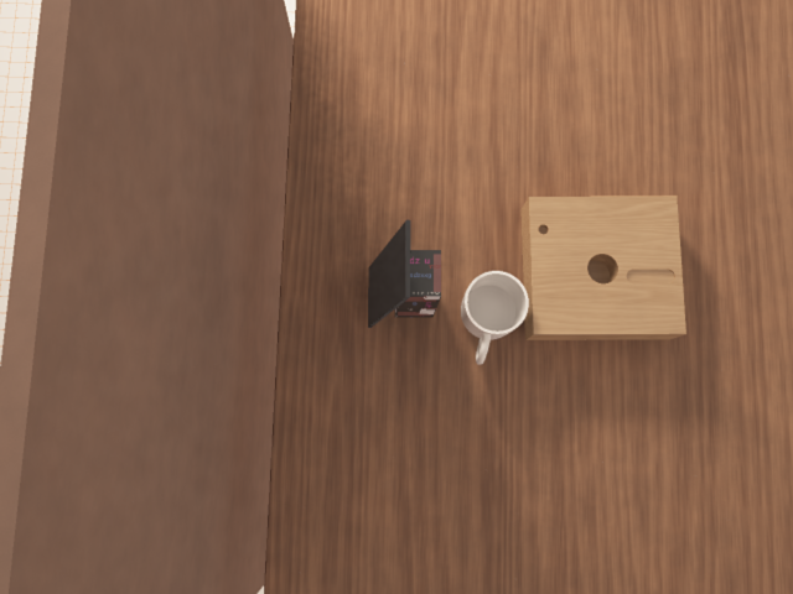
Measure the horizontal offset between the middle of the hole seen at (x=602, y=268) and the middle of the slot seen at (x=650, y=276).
approx. 6.4 cm
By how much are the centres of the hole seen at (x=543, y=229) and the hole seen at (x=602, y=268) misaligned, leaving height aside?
approx. 9.5 cm
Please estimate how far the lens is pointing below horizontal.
approx. 80°
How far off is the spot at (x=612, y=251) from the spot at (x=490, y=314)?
approx. 18.5 cm
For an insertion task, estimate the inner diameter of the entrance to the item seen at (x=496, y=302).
approx. 7.6 cm
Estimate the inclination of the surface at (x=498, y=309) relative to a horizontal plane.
approx. 0°
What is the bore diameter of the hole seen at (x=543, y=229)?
approx. 1.4 cm
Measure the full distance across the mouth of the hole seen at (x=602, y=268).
approx. 4.1 cm
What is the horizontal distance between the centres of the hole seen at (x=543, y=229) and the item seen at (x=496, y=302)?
approx. 12.3 cm
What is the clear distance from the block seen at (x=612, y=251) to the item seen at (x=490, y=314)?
approx. 0.8 cm
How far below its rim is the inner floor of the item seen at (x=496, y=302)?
approx. 7.5 cm
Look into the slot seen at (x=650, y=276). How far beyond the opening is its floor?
approx. 0.4 cm
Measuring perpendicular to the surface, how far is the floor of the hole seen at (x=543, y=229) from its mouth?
approx. 0.9 cm
